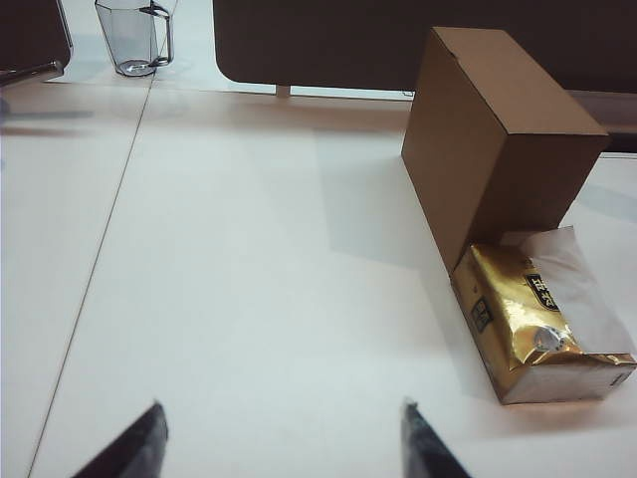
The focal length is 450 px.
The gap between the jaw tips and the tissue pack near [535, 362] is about 0.311m.
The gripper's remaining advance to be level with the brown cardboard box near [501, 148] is 0.299m.
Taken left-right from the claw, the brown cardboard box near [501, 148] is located 0.150m right.
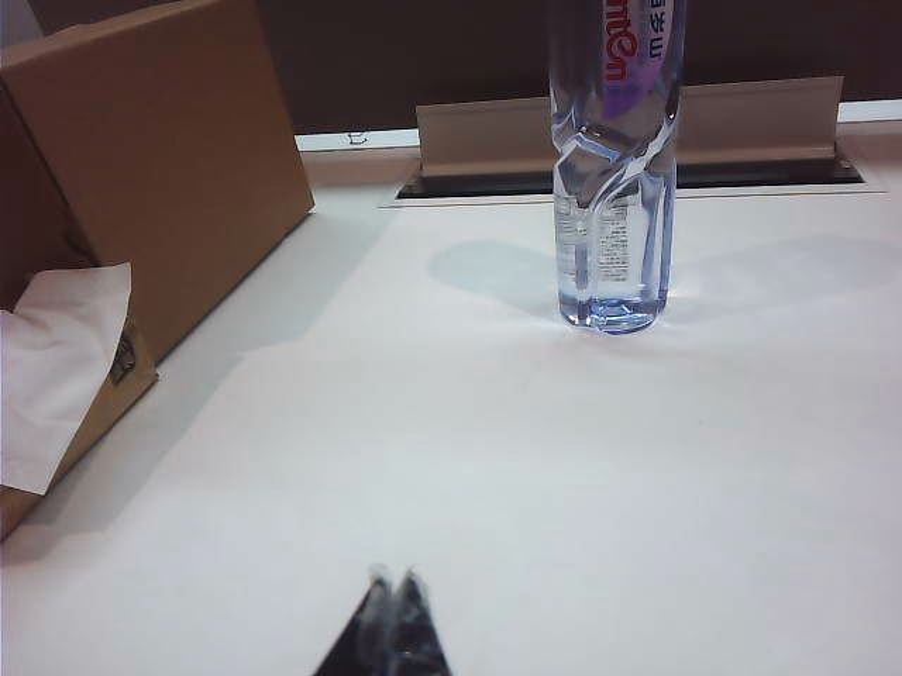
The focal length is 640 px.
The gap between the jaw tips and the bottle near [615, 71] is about 0.252m.
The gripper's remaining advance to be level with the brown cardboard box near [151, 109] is 0.319m.
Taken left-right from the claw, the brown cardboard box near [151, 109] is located 0.175m left.
